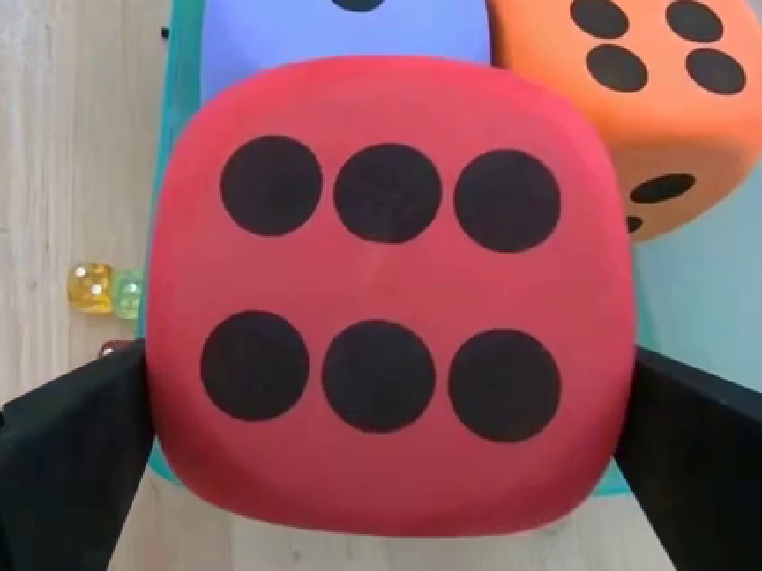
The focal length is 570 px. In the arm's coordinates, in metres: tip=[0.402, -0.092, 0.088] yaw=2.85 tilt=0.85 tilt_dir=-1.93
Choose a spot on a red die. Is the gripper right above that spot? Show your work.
Red die: at (392, 288)
Going straight down, the gripper lands at: (372, 361)
Error right in the picture: about -0.002 m
Error up in the picture: about 0.004 m
Picture right, in the arm's axes = (cos(yaw), sin(yaw)) = (cos(2.85), sin(2.85)) = (-0.958, 0.287)
Picture up, in the arm's axes = (-sin(yaw), cos(yaw)) = (-0.287, -0.958)
Move = error right * picture right + error up * picture up = -0.002 * (-0.958, 0.287) + 0.004 * (-0.287, -0.958) = (0.001, -0.004) m
New position = tip + move = (0.402, -0.092) + (0.001, -0.004) = (0.403, -0.096) m
Length of the move = sqrt(0.001^2 + (-0.004)^2) = 0.004 m
Lined up (within 0.02 m)? 0.004 < 0.02, so yes
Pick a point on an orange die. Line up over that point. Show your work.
Orange die: at (627, 29)
Going straight down, the gripper lands at: (372, 361)
Error right in the picture: about 0.073 m
Error up in the picture: about 0.094 m
Picture right, in the arm's axes = (cos(yaw), sin(yaw)) = (cos(2.85), sin(2.85)) = (-0.958, 0.287)
Picture up, in the arm's axes = (-sin(yaw), cos(yaw)) = (-0.287, -0.958)
Move = error right * picture right + error up * picture up = 0.073 * (-0.958, 0.287) + 0.094 * (-0.287, -0.958) = (-0.097, -0.069) m
New position = tip + move = (0.402, -0.092) + (-0.097, -0.069) = (0.305, -0.161) m
Length of the move = sqrt((-0.097)^2 + (-0.069)^2) = 0.119 m
Lined up before moving (within 0.02 m)? 0.119 >= 0.02, so no
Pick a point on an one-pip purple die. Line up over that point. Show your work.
One-pip purple die: at (309, 2)
Going straight down, the gripper lands at: (372, 361)
Error right in the picture: about -0.014 m
Error up in the picture: about 0.094 m
Picture right, in the arm's axes = (cos(yaw), sin(yaw)) = (cos(2.85), sin(2.85)) = (-0.958, 0.287)
Picture up, in the arm's axes = (-sin(yaw), cos(yaw)) = (-0.287, -0.958)
Move = error right * picture right + error up * picture up = -0.014 * (-0.958, 0.287) + 0.094 * (-0.287, -0.958) = (-0.014, -0.094) m
New position = tip + move = (0.402, -0.092) + (-0.014, -0.094) = (0.388, -0.186) m
Length of the move = sqrt((-0.014)^2 + (-0.094)^2) = 0.095 m
Lined up before moving (within 0.02 m)? 0.095 >= 0.02, so no
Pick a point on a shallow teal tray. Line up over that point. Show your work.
Shallow teal tray: at (748, 304)
Going straight down, the gripper lands at: (372, 361)
Error right in the picture: about 0.160 m
Error up in the picture: about 0.053 m
Picture right, in the arm's axes = (cos(yaw), sin(yaw)) = (cos(2.85), sin(2.85)) = (-0.958, 0.287)
Picture up, in the arm's axes = (-sin(yaw), cos(yaw)) = (-0.287, -0.958)
Move = error right * picture right + error up * picture up = 0.160 * (-0.958, 0.287) + 0.053 * (-0.287, -0.958) = (-0.168, -0.005) m
New position = tip + move = (0.402, -0.092) + (-0.168, -0.005) = (0.234, -0.097) m
Length of the move = sqrt((-0.168)^2 + (-0.005)^2) = 0.168 m
Lined up before moving (within 0.02 m)? 0.168 >= 0.02, so no
